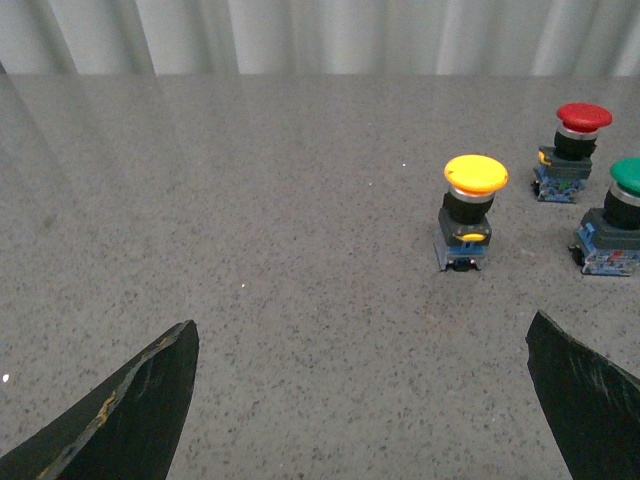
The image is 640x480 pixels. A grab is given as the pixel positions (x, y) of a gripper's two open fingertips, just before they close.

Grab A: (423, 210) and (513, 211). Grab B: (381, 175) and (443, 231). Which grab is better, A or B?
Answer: A

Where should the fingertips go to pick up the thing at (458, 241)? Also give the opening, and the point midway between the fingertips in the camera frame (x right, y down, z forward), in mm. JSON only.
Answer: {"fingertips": [[422, 201], [515, 217]], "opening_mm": 60, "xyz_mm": [99, -25, 268]}

